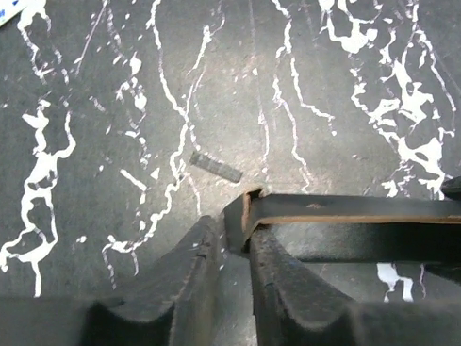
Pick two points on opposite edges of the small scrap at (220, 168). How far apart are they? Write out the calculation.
Actual size ~ 3.0 cm
Edge pixels: (192, 156), (241, 178)
Size in the image = sqrt((241 - 192)**2 + (178 - 156)**2) = 54 px
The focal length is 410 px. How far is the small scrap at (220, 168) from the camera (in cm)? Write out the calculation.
Depth = focal length * actual size / size in the image = 410 * 3.0 / 54 = 22.8 cm
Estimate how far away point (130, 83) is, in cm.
23.2
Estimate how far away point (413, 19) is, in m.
0.258
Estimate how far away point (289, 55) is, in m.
0.245
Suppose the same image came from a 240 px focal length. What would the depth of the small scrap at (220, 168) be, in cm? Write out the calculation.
Depth = focal length * actual size / size in the image = 240 * 3.0 / 54 = 13.3 cm
